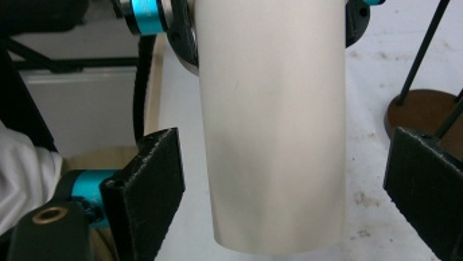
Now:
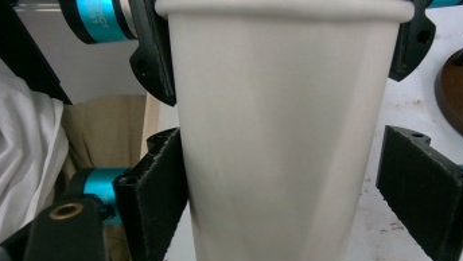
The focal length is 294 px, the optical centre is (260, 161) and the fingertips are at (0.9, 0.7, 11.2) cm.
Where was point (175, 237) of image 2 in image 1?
[166, 241]
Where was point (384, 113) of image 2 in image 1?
[347, 144]
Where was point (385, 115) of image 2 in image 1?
[348, 146]
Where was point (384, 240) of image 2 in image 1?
[354, 245]
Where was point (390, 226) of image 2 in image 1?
[359, 234]
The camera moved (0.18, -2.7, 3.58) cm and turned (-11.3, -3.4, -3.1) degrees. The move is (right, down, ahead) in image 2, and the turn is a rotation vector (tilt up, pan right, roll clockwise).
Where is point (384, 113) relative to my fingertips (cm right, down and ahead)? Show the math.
Match in image 1: (347, 144)
Lens distortion: small
With the camera's turn undone = (347, 144) rotated by (11.3, 3.4, 3.1) degrees = (372, 89)
Shift in y = 89 - 113 = -24 px
Pixels from centre = 89 - 161 = -72 px
Depth = (focal length * move down - pixels from centre * move ahead) / shift = (294 * (-2.7) - (-72) * 3.58) / (-24) = (-793.8 - (-257.76)) / (-24) = -536.04 / (-24) = 22.3 cm
Right of the camera = (x - centre x) * depth / focal length = (384 - 260) * 22.3 / 294 = 9.4 cm
Down from the camera = (y - centre y) * depth / focal length = (113 - 161) * 22.3 / 294 = -3.6 cm
From the fingertips = (right, down, depth) - fingertips = (9.4, -3.6, 22.3) - (0.9, 0.7, 11.2) = (8.5, -4.3, 11.1) cm
Would the fingertips close on that exact spot? no
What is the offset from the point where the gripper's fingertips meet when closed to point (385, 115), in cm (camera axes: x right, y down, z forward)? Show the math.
Match in image 1: (348, 146)
Lens distortion: small
With the camera's turn undone = (348, 146) rotated by (11.3, 3.4, 3.1) degrees = (373, 91)
Shift in y = 91 - 115 = -24 px
Pixels from centre = 91 - 161 = -70 px
Depth = (focal length * move down - pixels from centre * move ahead) / shift = (294 * (-2.7) - (-70) * 3.58) / (-24) = (-793.8 - (-250.6)) / (-24) = -543.2 / (-24) = 22.6 cm
Right of the camera = (x - centre x) * depth / focal length = (385 - 260) * 22.6 / 294 = 9.6 cm
Down from the camera = (y - centre y) * depth / focal length = (115 - 161) * 22.6 / 294 = -3.5 cm
From the fingertips = (right, down, depth) - fingertips = (9.6, -3.5, 22.6) - (0.9, 0.7, 11.2) = (8.7, -4.2, 11.4) cm
Would the fingertips close on that exact spot? no
